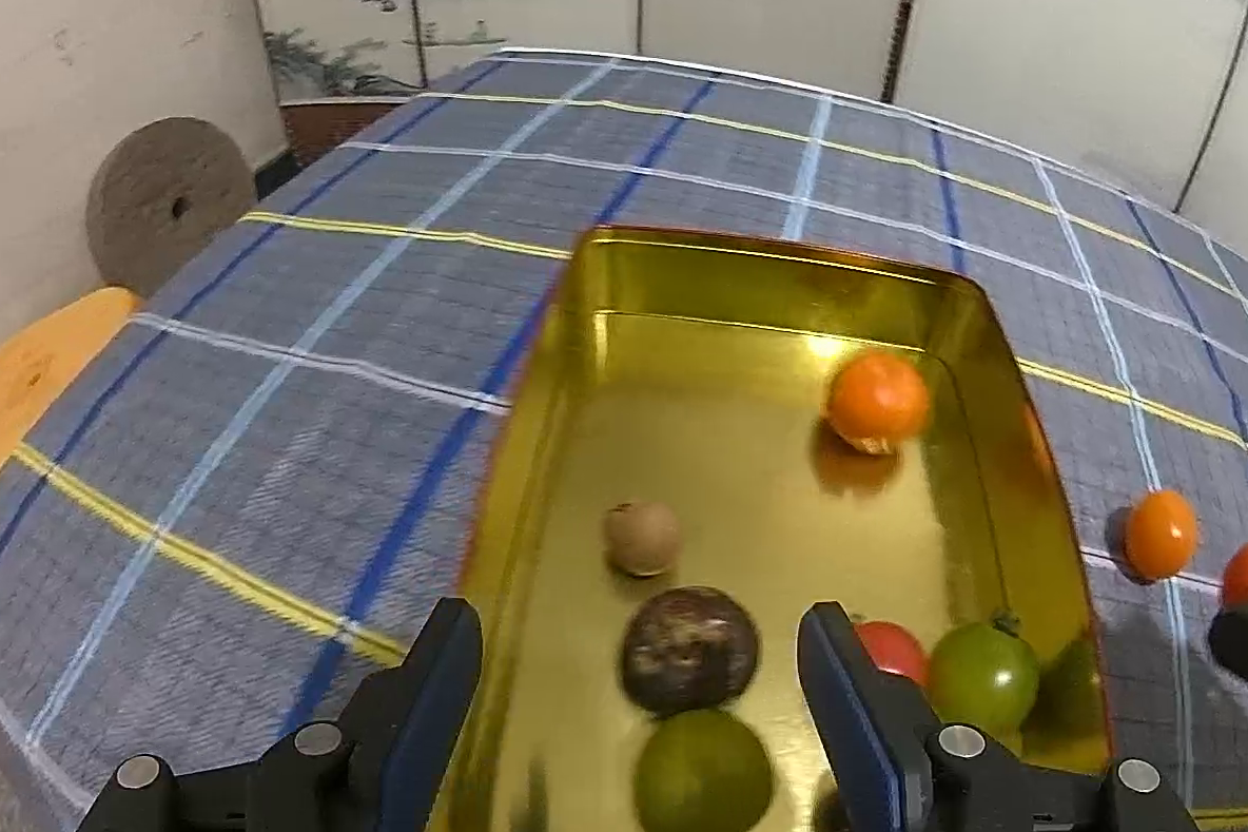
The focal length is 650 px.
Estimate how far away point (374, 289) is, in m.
0.31
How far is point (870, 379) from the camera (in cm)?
23.0
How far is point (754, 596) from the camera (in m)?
0.21
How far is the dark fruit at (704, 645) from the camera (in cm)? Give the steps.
Actual size: about 3.9 cm
Edges: (620, 660), (757, 636)
Apparent size = sqrt((757 - 620)^2 + (660 - 636)^2) = 139 px
Distance from the camera = focal length * actual size / apparent size = 650 * 3.9 / 139 = 18.2 cm
